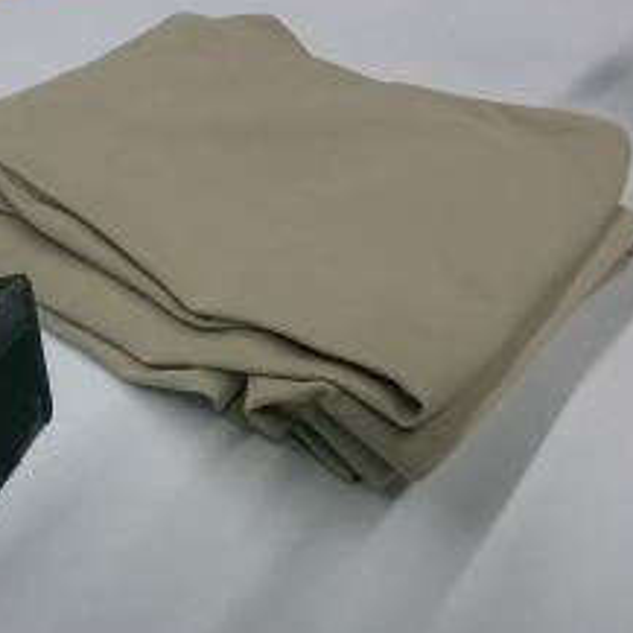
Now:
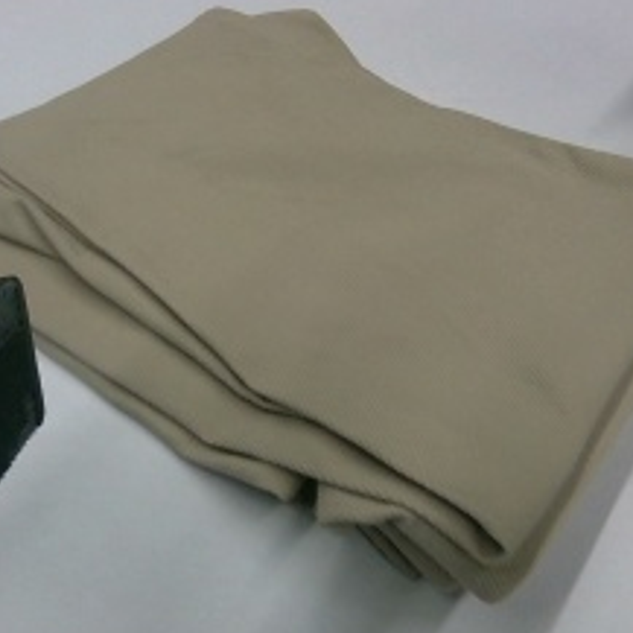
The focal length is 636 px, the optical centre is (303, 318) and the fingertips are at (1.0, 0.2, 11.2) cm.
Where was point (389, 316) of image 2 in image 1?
[327, 242]
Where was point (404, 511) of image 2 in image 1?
[325, 385]
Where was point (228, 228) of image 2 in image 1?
[179, 182]
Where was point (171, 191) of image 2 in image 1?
[127, 155]
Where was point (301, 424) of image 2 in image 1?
[237, 333]
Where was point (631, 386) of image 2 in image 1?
[567, 294]
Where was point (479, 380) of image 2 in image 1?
[409, 281]
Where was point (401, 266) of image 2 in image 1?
[341, 204]
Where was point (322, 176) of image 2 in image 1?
[270, 138]
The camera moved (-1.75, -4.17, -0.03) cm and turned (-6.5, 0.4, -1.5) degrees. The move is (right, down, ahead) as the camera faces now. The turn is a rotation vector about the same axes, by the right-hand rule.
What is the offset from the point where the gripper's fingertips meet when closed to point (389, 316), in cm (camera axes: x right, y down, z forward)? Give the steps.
Same point in image 1: (327, 242)
Lens distortion: small
With the camera's turn undone = (327, 242) rotated by (6.5, -0.4, 1.5) degrees = (326, 168)
Shift in y = 168 - 316 = -148 px
Pixels from centre = 168 - 318 = -150 px
Depth = (focal length * move down - pixels from centre * move ahead) / shift = (636 * (-4.17) - (-150) * (-0.03)) / (-148) = (-2652.12 - 4.5) / (-148) = -2656.62 / (-148) = 18.0 cm
Right of the camera = (x - centre x) * depth / focal length = (389 - 303) * 18.0 / 636 = 2.4 cm
Down from the camera = (y - centre y) * depth / focal length = (316 - 318) * 18.0 / 636 = -0.1 cm
From the fingertips = (right, down, depth) - fingertips = (2.4, -0.1, 18.0) - (1.0, 0.2, 11.2) = (1.4, -0.3, 6.8) cm
Is that point where the fingertips would close? no
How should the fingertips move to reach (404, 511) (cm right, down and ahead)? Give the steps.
Same point in image 1: (325, 385)
Lens distortion: small
With the camera's turn undone = (325, 385) rotated by (6.5, -0.4, 1.5) degrees = (320, 313)
Shift in y = 313 - 511 = -198 px
Pixels from centre = 313 - 318 = -5 px
Depth = (focal length * move down - pixels from centre * move ahead) / shift = (636 * (-4.17) - (-5) * (-0.03)) / (-198) = (-2652.12 - 0.15) / (-198) = -2652.27 / (-198) = 13.4 cm
Right of the camera = (x - centre x) * depth / focal length = (404 - 303) * 13.4 / 636 = 2.1 cm
Down from the camera = (y - centre y) * depth / focal length = (511 - 318) * 13.4 / 636 = 4.1 cm
From the fingertips = (right, down, depth) - fingertips = (2.1, 4.1, 13.4) - (1.0, 0.2, 11.2) = (1.1, 3.9, 2.2) cm
Is that point where the fingertips would close? no
